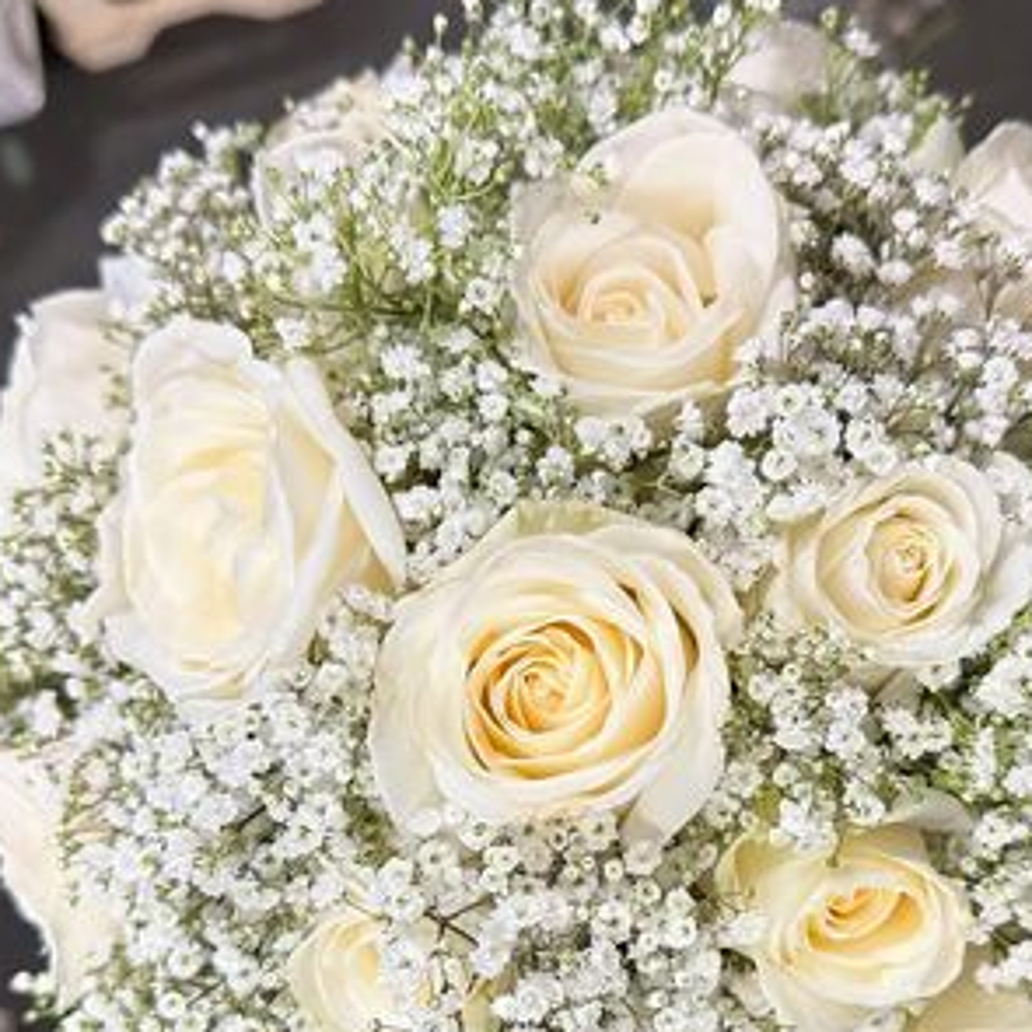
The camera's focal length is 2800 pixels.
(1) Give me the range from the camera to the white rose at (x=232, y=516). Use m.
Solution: Roughly 0.516 m from the viewpoint.
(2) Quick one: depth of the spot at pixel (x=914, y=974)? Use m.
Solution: It's about 0.519 m away.
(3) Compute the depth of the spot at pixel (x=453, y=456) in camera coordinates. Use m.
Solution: The camera is 0.514 m from the spot at pixel (x=453, y=456).
